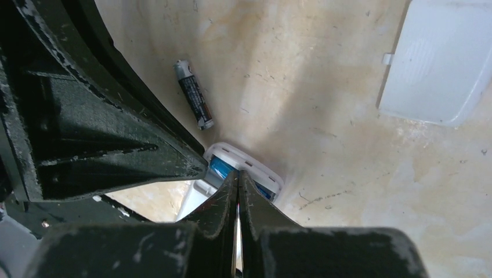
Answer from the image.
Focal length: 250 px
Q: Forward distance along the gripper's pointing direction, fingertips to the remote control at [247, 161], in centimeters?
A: 0.8 cm
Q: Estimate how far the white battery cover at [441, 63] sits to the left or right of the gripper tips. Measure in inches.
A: 3.3 in right
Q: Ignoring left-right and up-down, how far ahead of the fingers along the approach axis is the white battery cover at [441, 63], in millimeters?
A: 9 mm
